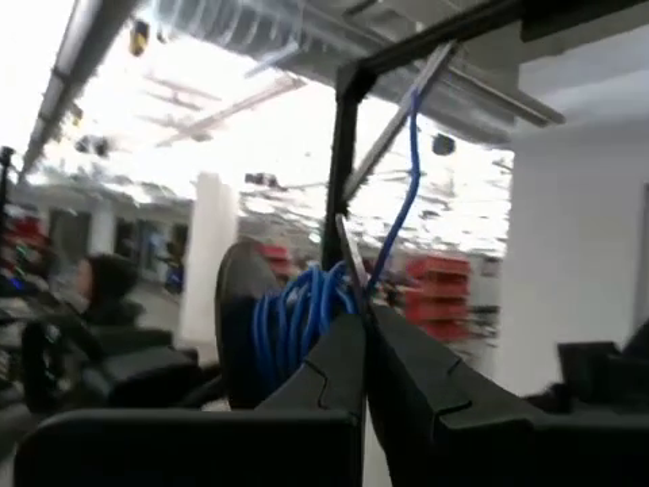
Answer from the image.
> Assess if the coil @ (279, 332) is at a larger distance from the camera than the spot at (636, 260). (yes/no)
no
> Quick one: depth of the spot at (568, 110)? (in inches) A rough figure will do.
130 inches
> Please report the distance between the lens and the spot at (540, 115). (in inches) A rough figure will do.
131 inches
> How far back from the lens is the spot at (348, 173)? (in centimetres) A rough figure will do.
76 centimetres
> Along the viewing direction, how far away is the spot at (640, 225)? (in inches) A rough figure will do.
114 inches
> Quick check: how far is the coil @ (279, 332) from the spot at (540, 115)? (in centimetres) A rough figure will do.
376 centimetres
